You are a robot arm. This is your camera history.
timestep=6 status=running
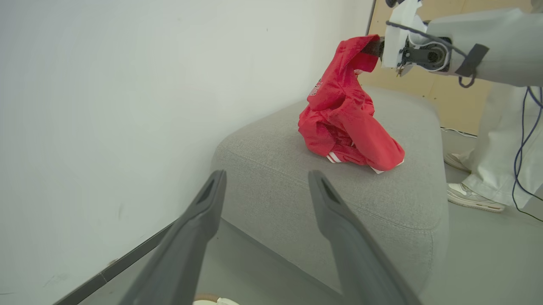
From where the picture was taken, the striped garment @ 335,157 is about 42.6 cm away.
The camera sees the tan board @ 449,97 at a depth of 153.8 cm.
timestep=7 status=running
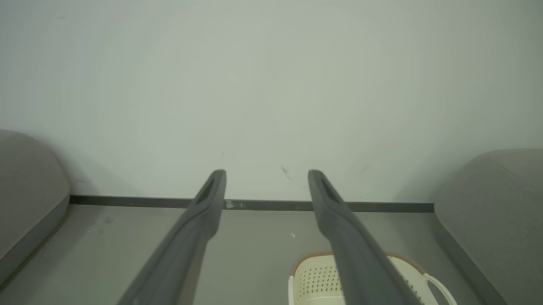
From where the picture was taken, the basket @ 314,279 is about 47.3 cm away.
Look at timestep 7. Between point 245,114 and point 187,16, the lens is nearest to point 187,16.
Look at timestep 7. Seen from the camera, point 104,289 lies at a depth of 50.0 cm.
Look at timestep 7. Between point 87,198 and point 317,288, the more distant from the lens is point 87,198.
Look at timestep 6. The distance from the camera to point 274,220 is 46.5 cm.
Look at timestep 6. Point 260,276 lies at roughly 56.6 cm from the camera.
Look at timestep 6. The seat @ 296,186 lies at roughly 42.5 cm from the camera.
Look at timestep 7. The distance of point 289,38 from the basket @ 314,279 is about 57.0 cm.
